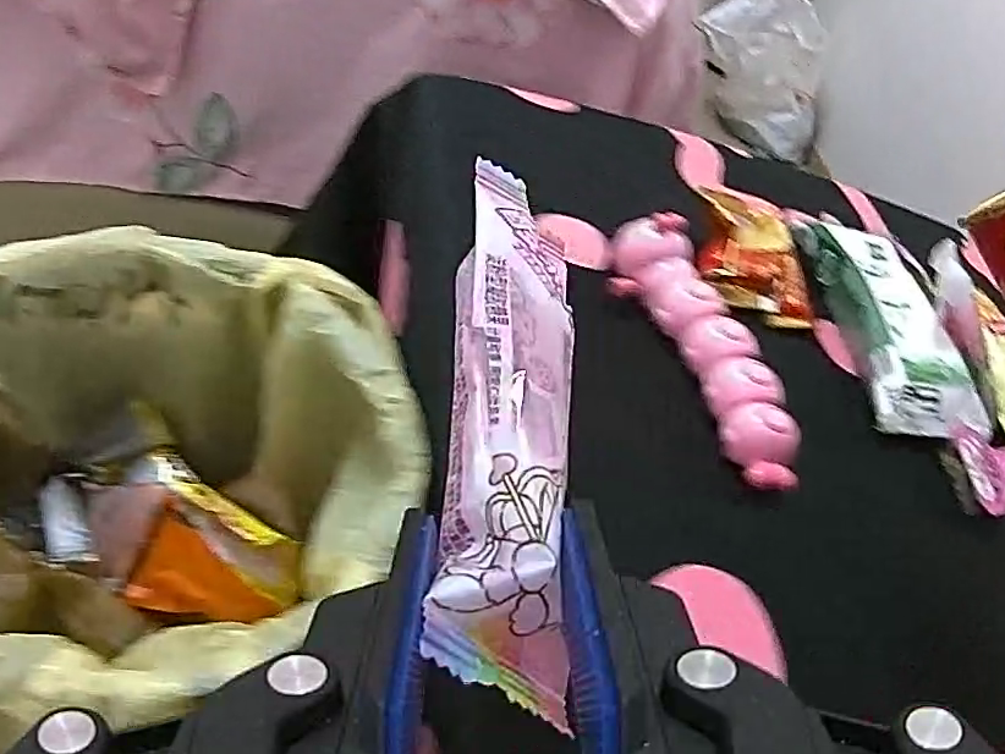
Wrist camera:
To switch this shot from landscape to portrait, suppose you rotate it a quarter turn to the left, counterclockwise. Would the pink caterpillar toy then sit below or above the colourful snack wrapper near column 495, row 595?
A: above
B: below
A
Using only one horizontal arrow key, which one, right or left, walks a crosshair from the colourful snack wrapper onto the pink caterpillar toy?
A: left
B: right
B
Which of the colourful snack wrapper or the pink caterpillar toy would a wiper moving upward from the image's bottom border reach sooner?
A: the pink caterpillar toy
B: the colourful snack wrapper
B
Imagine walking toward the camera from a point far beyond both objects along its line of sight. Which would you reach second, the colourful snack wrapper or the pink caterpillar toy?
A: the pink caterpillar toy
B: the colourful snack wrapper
B
